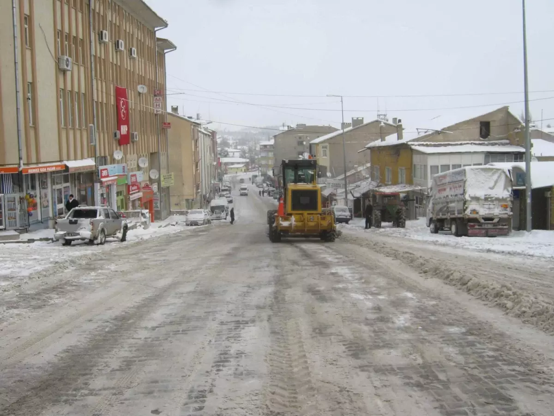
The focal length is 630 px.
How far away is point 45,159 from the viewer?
1216 inches

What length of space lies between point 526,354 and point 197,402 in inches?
158

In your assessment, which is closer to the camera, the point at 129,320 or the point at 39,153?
the point at 129,320

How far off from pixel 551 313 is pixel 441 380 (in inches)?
139

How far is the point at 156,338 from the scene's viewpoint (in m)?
8.73

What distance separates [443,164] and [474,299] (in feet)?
136

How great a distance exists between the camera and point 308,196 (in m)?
26.8

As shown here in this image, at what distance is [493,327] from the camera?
887cm

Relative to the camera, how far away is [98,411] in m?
5.93

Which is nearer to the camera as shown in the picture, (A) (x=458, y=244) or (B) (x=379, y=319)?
(B) (x=379, y=319)

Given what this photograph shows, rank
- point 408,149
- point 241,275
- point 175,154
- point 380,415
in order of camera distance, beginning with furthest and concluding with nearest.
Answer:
point 175,154
point 408,149
point 241,275
point 380,415

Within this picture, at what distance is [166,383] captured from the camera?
669 cm

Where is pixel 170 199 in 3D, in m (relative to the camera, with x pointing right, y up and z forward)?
(-12.01, 0.96, 71.06)

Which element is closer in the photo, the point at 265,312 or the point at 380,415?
the point at 380,415

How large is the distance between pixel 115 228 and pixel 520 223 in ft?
67.9

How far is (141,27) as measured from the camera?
2158 inches

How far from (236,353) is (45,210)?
26968mm

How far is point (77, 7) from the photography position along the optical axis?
1459 inches

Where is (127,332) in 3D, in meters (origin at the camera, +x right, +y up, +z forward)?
(-2.15, -1.78, 9.10)

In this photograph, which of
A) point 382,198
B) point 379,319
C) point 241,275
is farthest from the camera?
point 382,198

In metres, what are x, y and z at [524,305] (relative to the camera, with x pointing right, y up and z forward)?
(3.90, -1.53, 9.95)

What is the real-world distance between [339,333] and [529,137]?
878 inches

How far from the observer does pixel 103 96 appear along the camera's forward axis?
42.1m
